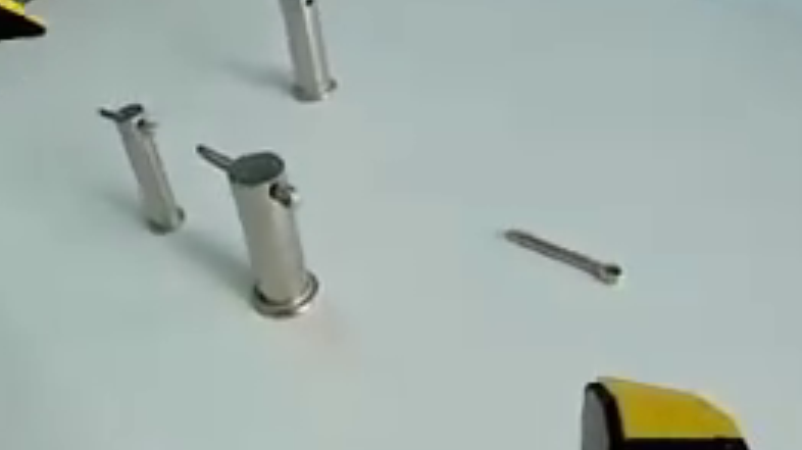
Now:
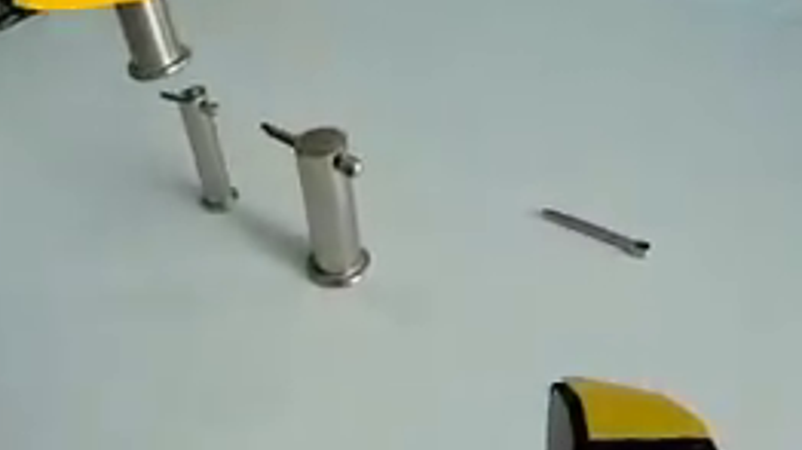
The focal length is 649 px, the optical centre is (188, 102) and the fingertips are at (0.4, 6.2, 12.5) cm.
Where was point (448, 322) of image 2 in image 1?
[401, 357]
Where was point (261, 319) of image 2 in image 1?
[209, 349]
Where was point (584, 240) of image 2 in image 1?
[551, 264]
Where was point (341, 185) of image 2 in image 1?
[280, 214]
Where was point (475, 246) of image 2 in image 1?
[434, 271]
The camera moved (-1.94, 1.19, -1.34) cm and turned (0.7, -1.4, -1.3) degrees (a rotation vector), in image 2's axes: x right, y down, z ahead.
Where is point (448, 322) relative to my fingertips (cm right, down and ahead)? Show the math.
Same point in image 1: (401, 357)
Lens distortion: significant, but it mostly cancels in the depth
With the camera's turn undone = (401, 357) rotated by (-0.7, 1.4, 1.3) degrees = (414, 373)
Disparity in y = 373 − 322 = 51 px
Pixels from centre = 373 − 102 = 271 px
Depth = (focal length × move down − pixels from centre × move ahead) / disparity = (649 × 1.19 − 271 × (-1.34)) / 51 = (772.31 − (-363.14)) / 51 = 1135.45 / 51 = 22.3 cm
Right of the camera ≈ 9.9 cm
Down from the camera ≈ 8.5 cm
Offset = (right, down, depth) − fingertips = (9.9, 8.5, 22.3) − (0.4, 6.2, 12.5) = (9.5, 2.3, 9.8) cm
Would closing now pinch that exact spot? no
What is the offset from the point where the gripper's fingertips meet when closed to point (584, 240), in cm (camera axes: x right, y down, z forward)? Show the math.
Same point in image 1: (551, 264)
Lens distortion: significant, but it mostly cancels in the depth
With the camera's turn undone = (551, 264) rotated by (-0.7, 1.4, 1.3) degrees = (569, 283)
Disparity in y = 283 − 240 = 43 px
Pixels from centre = 283 − 102 = 181 px
Depth = (focal length × move down − pixels from centre × move ahead) / disparity = (649 × 1.19 − 181 × (-1.34)) / 43 = (772.31 − (-242.54)) / 43 = 1014.85 / 43 = 23.6 cm
Right of the camera ≈ 16.9 cm
Down from the camera ≈ 6.0 cm
Offset = (right, down, depth) − fingertips = (16.9, 6.0, 23.6) − (0.4, 6.2, 12.5) = (16.5, -0.2, 11.1) cm
Would closing now pinch that exact spot? no
